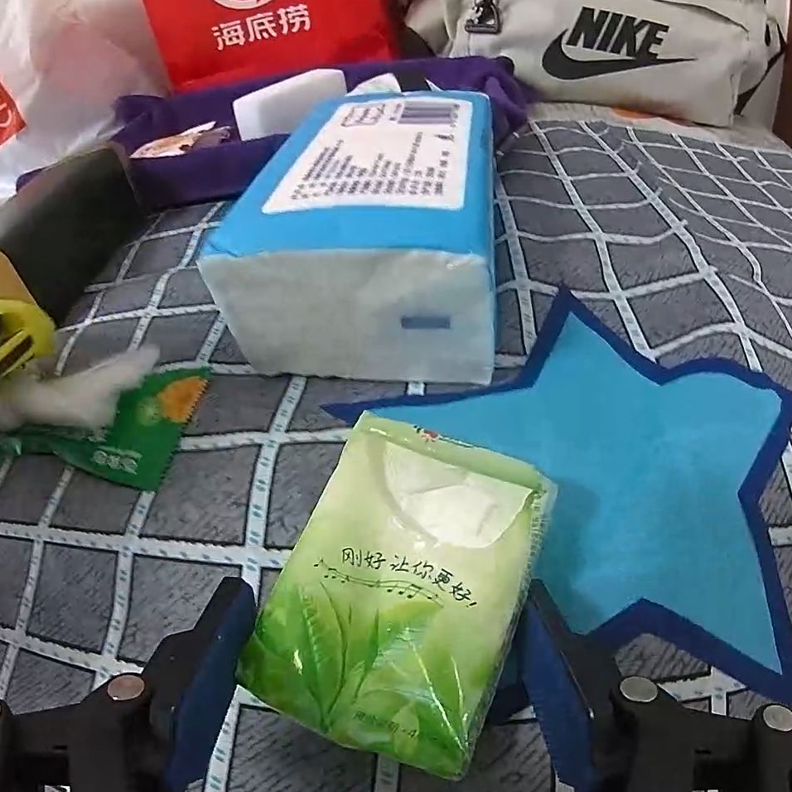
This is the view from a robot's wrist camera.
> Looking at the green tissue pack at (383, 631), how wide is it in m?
0.050 m
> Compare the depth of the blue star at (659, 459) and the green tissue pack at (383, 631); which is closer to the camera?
The green tissue pack
